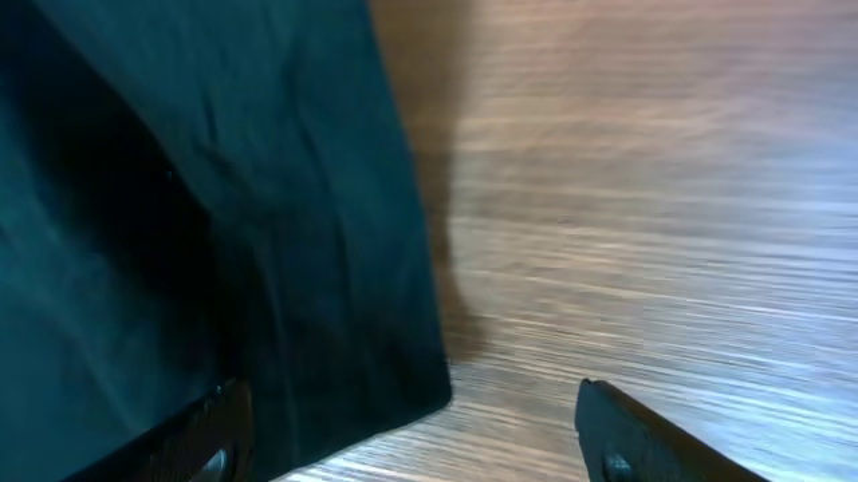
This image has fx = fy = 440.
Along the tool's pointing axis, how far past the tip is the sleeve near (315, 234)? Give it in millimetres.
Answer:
61 millimetres
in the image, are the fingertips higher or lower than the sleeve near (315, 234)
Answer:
lower
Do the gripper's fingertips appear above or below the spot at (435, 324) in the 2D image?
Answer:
below
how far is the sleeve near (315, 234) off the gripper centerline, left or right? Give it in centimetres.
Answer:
left by 3.7 centimetres
